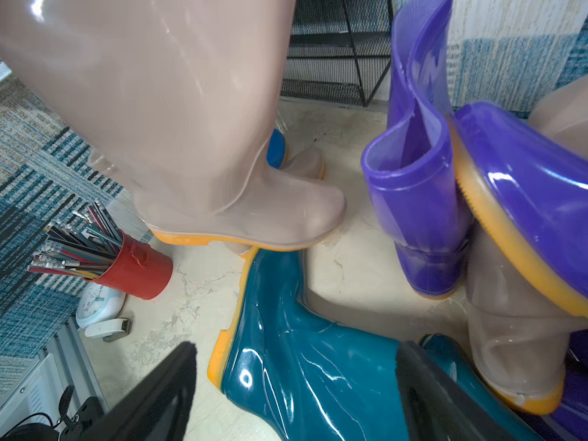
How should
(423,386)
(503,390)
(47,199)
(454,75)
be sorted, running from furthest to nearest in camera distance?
(47,199) → (454,75) → (503,390) → (423,386)

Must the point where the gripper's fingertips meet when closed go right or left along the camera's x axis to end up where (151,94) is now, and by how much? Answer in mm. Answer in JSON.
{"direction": "left", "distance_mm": 92}

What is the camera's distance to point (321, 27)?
49.8 centimetres

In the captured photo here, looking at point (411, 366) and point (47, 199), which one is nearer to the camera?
point (411, 366)

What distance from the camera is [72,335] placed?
545 mm

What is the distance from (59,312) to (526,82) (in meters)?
0.983

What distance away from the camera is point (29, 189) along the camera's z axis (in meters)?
0.461

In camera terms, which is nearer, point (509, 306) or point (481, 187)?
point (481, 187)

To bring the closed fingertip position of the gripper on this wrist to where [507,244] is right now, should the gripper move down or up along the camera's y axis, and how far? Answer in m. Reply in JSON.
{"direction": "up", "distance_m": 0.037}

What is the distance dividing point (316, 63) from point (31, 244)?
68.0 cm

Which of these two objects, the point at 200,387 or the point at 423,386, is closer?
the point at 423,386

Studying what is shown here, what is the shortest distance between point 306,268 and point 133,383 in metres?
0.351

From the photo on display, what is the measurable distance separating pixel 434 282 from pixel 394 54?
0.726ft

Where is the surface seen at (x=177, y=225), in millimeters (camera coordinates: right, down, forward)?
(-118, 5, 253)

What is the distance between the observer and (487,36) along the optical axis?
0.365 m

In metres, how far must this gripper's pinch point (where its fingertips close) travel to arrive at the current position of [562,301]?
0.143

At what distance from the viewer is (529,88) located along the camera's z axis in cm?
38.1

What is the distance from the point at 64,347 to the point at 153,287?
25.4 centimetres

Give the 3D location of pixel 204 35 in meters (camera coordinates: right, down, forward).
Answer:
(-0.053, -0.101, 0.145)

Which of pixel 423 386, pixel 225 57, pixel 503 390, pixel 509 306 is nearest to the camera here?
pixel 423 386

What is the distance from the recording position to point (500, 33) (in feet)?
1.161

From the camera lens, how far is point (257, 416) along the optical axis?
304 mm

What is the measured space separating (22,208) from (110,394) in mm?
354

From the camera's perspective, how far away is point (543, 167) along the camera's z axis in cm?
12.4

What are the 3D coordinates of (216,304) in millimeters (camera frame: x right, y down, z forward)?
(-138, 139, 444)

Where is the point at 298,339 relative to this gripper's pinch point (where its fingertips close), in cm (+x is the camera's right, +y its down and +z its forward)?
(0.4, 8.8, 21.5)

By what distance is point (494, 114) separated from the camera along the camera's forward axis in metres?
0.135
